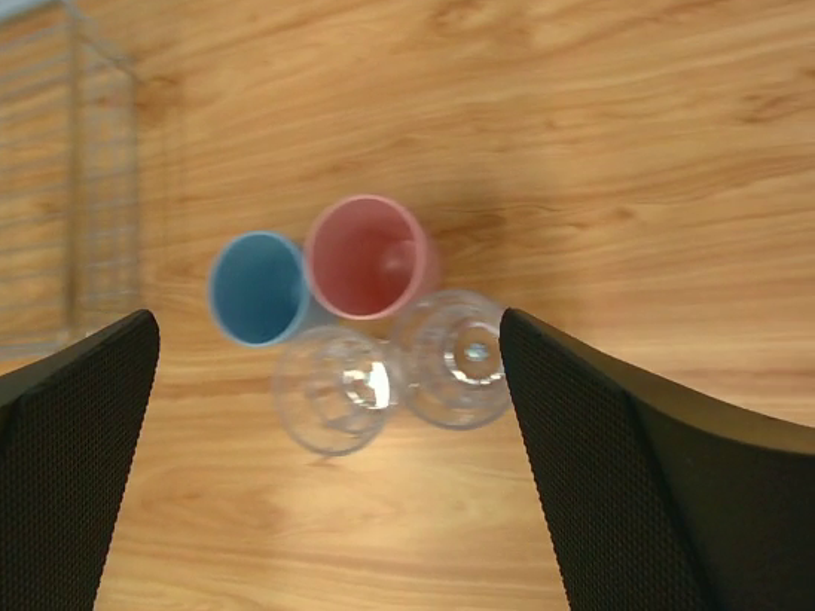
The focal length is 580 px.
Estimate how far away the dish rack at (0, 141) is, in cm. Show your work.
True size ≈ 39.3 cm
Edges: (1, 23), (1, 359)
Size in pixels = 359 - 23 = 336 px
Distance from the camera = focal length × true size / size in pixels = 580 × 39.3 / 336 = 67.8 cm
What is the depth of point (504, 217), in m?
0.428
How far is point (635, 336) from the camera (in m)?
0.384
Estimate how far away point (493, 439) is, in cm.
41.2
